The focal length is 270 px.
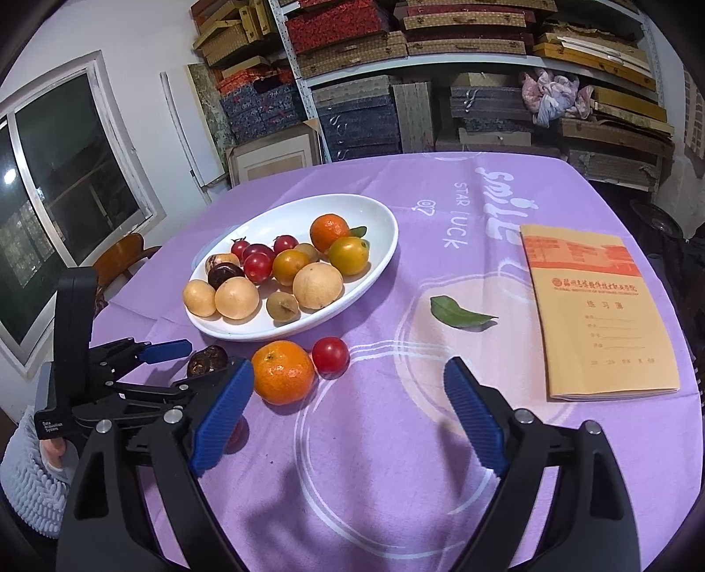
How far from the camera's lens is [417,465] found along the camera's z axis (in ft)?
0.446

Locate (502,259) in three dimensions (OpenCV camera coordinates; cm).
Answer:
(15.6, -3.1, 24.2)

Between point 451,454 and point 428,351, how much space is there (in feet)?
0.265

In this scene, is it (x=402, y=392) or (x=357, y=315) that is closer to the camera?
(x=402, y=392)

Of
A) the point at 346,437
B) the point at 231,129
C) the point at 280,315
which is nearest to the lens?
the point at 346,437

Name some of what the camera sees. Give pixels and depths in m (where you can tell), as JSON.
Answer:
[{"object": "dark purple fruit", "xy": [208, 360], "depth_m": 0.210}, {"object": "green leaf", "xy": [458, 313], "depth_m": 0.208}, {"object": "wooden chair", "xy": [124, 255], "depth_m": 0.822}, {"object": "small red tomato", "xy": [331, 357], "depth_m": 0.192}, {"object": "white plate", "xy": [384, 229], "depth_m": 0.289}, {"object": "tan notebook", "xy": [595, 308]}]

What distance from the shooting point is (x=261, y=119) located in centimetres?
133.2

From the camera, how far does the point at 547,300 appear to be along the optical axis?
0.188 metres

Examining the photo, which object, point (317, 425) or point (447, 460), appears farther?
point (317, 425)

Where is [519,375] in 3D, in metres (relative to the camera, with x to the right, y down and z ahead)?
(0.121, 0.061, 0.158)

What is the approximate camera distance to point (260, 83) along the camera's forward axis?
123.1 cm

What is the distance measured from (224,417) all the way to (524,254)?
0.297 metres

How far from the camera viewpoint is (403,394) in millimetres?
176

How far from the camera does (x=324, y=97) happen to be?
1.120 meters

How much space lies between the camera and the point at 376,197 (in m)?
0.423

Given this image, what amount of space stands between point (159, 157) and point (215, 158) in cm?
38.8

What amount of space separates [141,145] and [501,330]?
1652mm

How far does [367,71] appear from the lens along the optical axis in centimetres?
94.4
